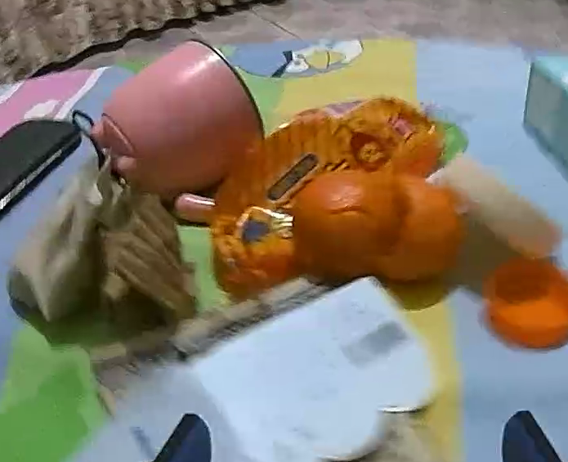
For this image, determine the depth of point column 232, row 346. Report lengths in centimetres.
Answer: 15.9 cm
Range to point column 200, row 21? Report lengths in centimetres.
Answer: 217.5 cm
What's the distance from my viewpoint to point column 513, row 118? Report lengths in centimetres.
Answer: 29.0 cm
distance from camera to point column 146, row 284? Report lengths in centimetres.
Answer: 17.5 cm
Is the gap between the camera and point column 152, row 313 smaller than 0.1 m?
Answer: Nope
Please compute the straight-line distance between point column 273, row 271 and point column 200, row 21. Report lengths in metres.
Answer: 2.233 m
